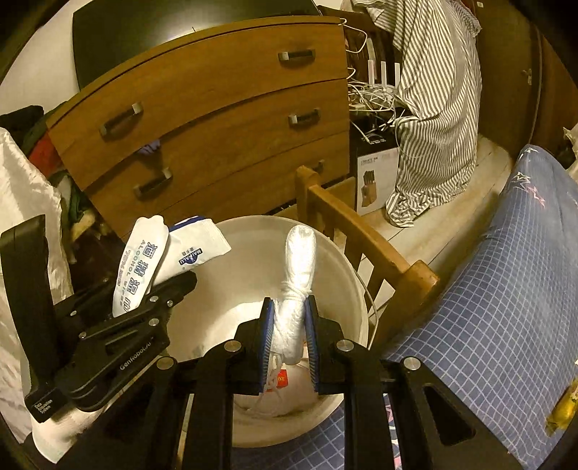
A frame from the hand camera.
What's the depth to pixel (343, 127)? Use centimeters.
60.7 centimeters.
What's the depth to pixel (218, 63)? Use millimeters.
326 millimeters.
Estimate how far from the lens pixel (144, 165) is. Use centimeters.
40.1 centimeters.
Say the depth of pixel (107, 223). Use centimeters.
43.5 centimeters.
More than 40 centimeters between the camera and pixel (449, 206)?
Yes.
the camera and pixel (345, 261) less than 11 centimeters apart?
No.
